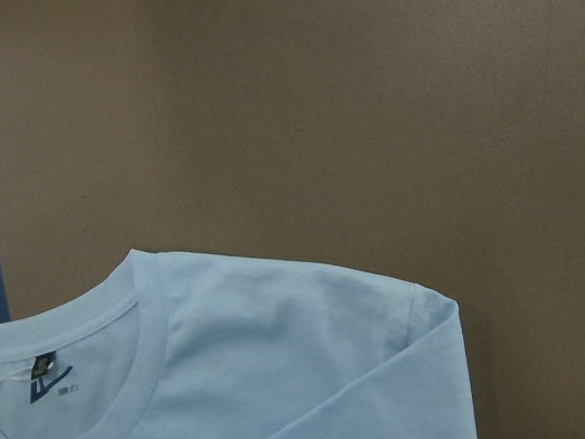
Question: Please tell me the depth of point <499, 385> as seen from the camera. Roughly is fine.
Answer: In camera coordinates, point <499, 385> has a depth of 10 inches.

Question: I need to know which of point <126, 231> and point <527, 12> is farther from the camera.
Answer: Between point <126, 231> and point <527, 12>, the object deeper in the scene is point <126, 231>.

Question: How far is point <499, 385> from point <436, 281>? Roughly is fine.
Answer: In the real scene, point <499, 385> and point <436, 281> are separated by 2 inches, point to point.

Question: Give an estimate of the distance between point <527, 12> and point <562, 174>. Roughly is fine.
Answer: The distance of point <527, 12> from point <562, 174> is about 3 inches.

Question: what depth is point <436, 281> at
Roughly is fine.
Answer: The camera sees point <436, 281> at a depth of 10 inches.

